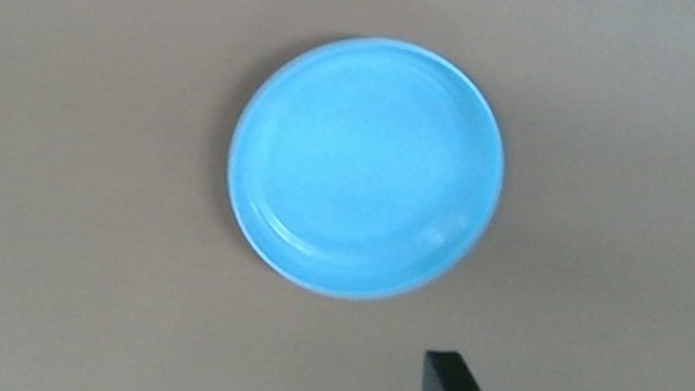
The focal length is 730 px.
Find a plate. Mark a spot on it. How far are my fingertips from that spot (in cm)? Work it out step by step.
Where the fingertips would meet: at (215, 367), depth ≈ 16.4 cm
Plate: at (365, 153), depth ≈ 53.9 cm
Forward = object depth − fingertip depth = 53.9 − 16.4 = 37.5 cm
Right of the fingertips ≈ 8.6 cm
Down from the fingertips ≈ -2.1 cm
Straight-line distance = √(forward² + right² + down²) = √(37.5² + 8.6² + (-2.1)²) = 38.5 cm
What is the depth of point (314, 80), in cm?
52.4
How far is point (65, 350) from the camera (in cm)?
58.6
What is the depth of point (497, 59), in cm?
53.4
